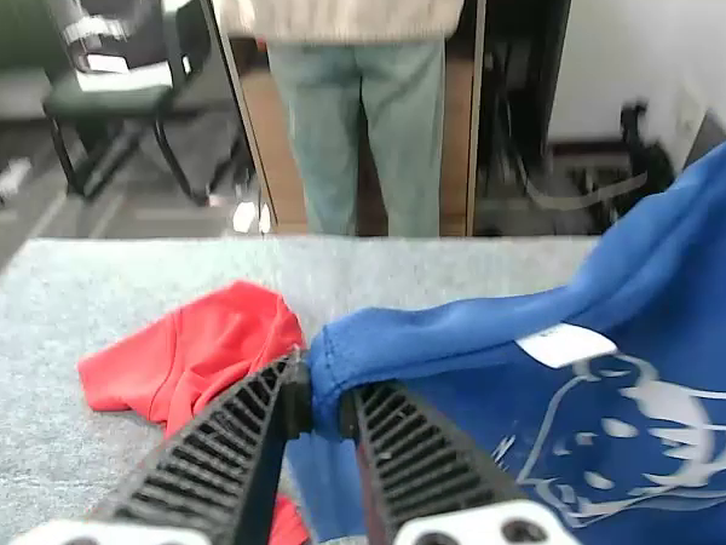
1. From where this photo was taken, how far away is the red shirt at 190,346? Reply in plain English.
Approximately 53.3 cm.
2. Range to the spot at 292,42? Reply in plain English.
I'd say 99.0 cm.
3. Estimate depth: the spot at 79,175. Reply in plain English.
About 214.1 cm from the camera.
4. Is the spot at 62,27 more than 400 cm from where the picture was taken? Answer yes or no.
no
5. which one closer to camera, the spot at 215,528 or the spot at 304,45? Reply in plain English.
the spot at 215,528
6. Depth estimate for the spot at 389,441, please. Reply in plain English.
9.7 cm.
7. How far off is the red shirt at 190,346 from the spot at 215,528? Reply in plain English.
About 48.1 cm, straight-line.
